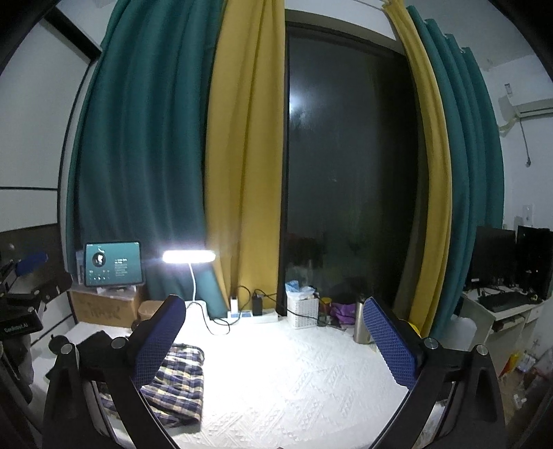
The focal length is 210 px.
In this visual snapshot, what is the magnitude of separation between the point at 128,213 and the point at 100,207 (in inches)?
5.54

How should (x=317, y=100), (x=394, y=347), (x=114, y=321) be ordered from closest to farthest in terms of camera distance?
(x=394, y=347) → (x=114, y=321) → (x=317, y=100)

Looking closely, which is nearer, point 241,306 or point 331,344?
point 331,344

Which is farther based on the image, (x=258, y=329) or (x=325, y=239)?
(x=325, y=239)

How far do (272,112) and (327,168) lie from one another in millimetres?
323

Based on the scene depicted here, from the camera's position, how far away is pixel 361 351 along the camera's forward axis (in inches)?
21.51

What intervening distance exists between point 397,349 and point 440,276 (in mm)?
889

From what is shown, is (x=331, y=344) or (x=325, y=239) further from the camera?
(x=325, y=239)

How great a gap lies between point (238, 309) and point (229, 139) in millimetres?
618

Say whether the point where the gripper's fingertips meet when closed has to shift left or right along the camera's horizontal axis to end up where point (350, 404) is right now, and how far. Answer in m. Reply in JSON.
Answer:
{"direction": "right", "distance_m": 0.169}

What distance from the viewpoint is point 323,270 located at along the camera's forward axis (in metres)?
0.846

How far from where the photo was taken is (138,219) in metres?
0.671

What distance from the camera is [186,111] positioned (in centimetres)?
55.3

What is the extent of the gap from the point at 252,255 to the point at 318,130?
566mm

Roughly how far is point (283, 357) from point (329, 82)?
1096mm

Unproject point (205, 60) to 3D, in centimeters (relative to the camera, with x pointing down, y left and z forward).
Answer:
(-62.8, 24.7, 53.2)

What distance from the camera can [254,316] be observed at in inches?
30.10

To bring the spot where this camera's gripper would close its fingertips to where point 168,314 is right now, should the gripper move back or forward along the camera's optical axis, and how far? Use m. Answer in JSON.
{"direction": "back", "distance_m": 0.042}

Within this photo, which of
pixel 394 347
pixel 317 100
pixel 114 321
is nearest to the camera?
pixel 394 347

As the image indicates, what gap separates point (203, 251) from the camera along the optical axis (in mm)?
599

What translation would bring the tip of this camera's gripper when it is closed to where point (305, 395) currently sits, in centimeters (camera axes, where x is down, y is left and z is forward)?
(33.7, -6.9, 26.6)

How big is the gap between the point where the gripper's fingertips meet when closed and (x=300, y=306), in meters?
0.617

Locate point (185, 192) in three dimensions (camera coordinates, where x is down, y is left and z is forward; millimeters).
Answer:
(-139, 284, 625)

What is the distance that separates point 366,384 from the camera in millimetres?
401

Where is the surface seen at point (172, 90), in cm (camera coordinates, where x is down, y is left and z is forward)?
(-52.1, 36.3, 56.1)

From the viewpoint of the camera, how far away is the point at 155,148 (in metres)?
0.623

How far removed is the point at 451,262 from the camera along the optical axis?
70.3 cm
